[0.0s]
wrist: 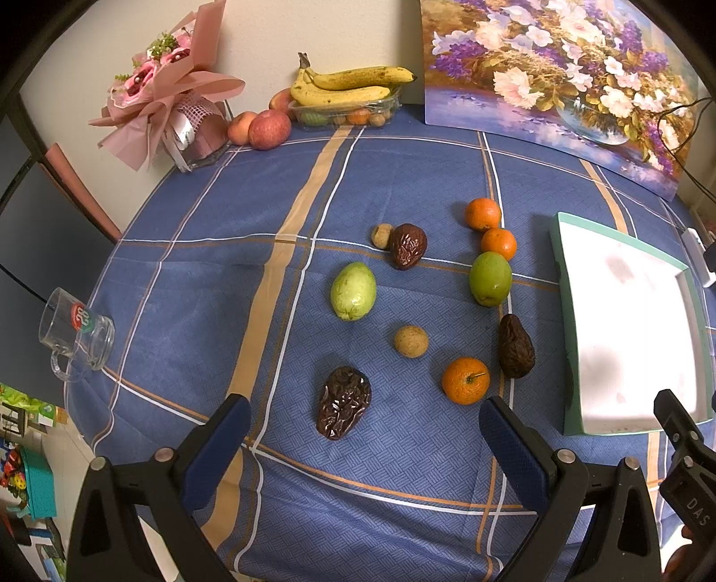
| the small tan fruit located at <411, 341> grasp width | 3 cm |
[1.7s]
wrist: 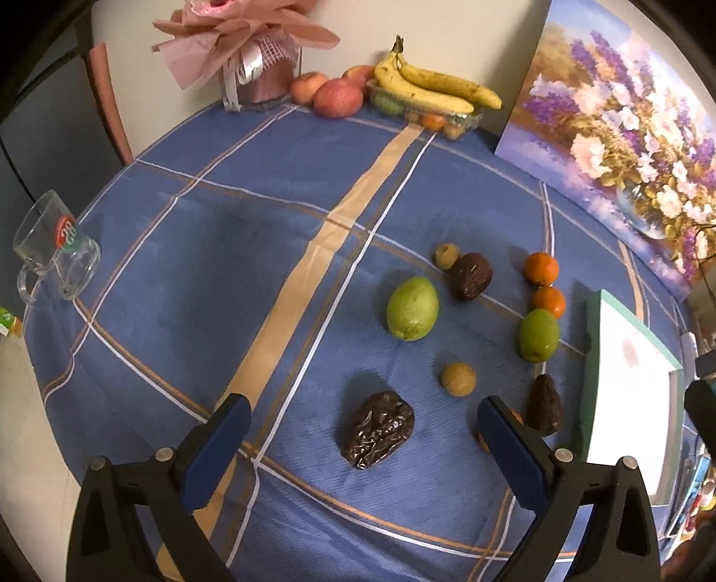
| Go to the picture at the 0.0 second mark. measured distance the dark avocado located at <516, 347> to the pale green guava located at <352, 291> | 14 cm |
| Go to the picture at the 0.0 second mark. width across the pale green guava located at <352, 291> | 4 cm |
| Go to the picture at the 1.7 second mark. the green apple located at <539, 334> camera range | 19 cm |
